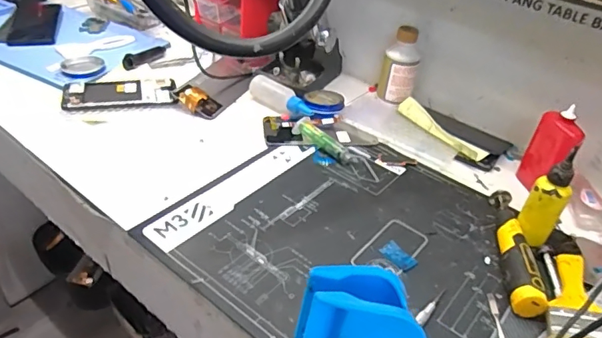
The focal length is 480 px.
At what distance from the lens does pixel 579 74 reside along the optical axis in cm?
60.3

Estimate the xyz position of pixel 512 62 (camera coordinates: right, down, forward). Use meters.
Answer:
(0.282, -0.143, 0.644)

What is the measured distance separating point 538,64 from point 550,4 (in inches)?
3.04

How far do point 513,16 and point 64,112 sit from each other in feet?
1.96

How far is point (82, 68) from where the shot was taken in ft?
2.37

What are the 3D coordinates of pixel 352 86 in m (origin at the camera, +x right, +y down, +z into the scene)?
(0.084, -0.134, 0.782)

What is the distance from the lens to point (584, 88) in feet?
1.99

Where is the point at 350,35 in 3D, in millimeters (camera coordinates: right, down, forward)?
(79, -213, 768)

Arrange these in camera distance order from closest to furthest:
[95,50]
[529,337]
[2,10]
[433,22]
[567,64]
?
[529,337] < [567,64] < [433,22] < [95,50] < [2,10]

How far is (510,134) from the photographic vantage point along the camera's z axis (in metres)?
0.69

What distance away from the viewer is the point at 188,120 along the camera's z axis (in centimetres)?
67.2

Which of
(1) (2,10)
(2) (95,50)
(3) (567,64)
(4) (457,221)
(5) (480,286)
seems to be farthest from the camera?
(1) (2,10)

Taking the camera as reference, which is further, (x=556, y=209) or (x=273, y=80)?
(x=273, y=80)

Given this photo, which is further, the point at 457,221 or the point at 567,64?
the point at 567,64

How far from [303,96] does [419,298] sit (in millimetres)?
356

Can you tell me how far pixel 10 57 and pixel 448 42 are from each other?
0.66m

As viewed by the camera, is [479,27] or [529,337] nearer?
[529,337]

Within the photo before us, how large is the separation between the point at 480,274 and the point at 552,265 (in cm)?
7.6

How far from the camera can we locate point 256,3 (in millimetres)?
770

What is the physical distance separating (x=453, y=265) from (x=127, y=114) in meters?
0.46

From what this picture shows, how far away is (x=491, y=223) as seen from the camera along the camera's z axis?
1.802 feet

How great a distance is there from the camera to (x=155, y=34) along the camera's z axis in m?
0.87

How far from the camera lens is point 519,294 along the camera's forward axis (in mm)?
443
